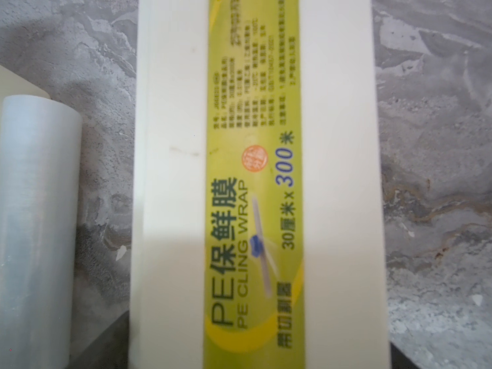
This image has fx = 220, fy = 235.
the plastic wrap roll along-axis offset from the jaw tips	5.8 cm.
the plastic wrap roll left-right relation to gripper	Left.
